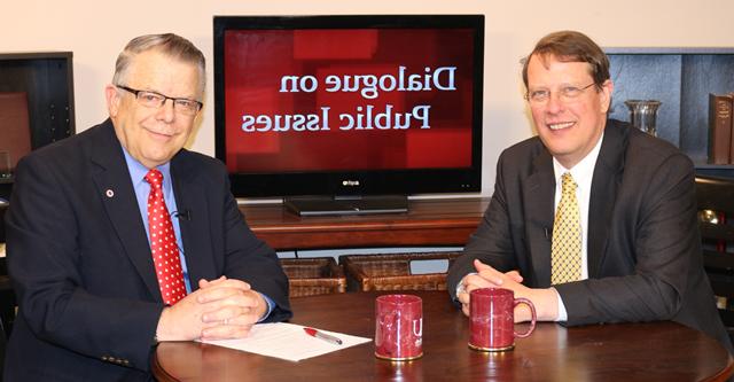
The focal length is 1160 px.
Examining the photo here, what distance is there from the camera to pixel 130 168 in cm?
272

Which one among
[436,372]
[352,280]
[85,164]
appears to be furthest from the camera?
[352,280]

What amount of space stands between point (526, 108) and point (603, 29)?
18.0 inches

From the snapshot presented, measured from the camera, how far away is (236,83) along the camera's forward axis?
170 inches

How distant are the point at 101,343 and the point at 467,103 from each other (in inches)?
93.3

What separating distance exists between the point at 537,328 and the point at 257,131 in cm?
207

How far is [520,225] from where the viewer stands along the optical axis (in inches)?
120

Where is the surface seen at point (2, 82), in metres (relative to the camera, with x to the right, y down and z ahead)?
(-1.34, -0.40, 4.30)

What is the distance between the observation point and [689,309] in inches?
110

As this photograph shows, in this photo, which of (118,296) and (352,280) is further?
(352,280)

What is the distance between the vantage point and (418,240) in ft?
14.0

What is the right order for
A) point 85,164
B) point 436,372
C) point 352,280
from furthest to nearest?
point 352,280 > point 85,164 > point 436,372

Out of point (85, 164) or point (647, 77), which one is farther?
point (647, 77)

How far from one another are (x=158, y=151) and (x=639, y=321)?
1160 millimetres

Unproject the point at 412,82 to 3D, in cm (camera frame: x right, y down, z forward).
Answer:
(17, -42, 445)

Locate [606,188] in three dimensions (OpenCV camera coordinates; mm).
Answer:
(600, -6, 2920)

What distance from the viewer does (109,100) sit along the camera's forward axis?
272 centimetres

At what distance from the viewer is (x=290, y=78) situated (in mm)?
4371

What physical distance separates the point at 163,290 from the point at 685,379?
46.0 inches

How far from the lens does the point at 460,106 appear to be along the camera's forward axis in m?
4.49

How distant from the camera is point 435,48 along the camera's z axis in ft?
14.5

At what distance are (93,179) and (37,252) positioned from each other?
0.74 feet

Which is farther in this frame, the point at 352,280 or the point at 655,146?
the point at 352,280
